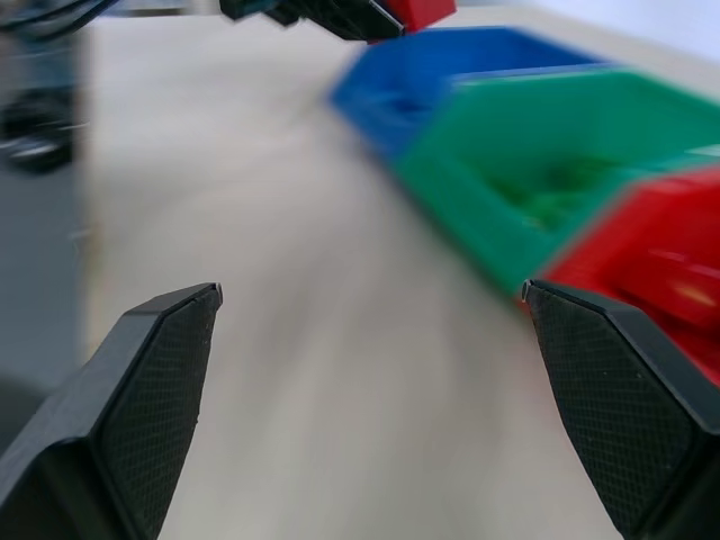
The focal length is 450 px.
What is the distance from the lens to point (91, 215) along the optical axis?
266 millimetres

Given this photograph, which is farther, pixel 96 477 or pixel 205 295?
pixel 205 295

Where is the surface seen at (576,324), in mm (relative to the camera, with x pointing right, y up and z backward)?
(41, -10, -82)

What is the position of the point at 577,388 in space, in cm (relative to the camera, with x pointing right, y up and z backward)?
(4.1, -2.2, -8.1)

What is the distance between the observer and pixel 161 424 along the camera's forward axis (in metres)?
0.07

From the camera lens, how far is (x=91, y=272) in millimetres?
228

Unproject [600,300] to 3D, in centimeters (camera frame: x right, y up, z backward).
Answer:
(4.5, -0.6, -8.1)

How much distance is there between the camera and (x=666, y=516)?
61 mm

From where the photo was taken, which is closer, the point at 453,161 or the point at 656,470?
the point at 656,470

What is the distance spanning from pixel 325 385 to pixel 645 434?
0.452 feet

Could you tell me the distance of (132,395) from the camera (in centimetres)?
6.1

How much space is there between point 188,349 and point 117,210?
0.750ft

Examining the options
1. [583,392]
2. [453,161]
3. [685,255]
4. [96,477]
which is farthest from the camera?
[453,161]

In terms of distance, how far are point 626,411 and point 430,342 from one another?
139 mm

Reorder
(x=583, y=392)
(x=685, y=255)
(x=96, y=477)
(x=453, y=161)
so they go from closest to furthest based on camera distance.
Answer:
(x=96, y=477), (x=583, y=392), (x=685, y=255), (x=453, y=161)

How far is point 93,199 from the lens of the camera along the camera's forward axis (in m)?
0.28

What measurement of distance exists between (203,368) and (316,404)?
3.88 inches

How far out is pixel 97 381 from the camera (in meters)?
0.06

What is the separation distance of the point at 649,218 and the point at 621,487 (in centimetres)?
14.8

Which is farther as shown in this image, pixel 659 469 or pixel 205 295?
pixel 205 295

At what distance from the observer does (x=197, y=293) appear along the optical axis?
0.09 metres

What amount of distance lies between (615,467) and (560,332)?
1.03 inches

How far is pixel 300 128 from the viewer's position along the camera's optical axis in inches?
14.86
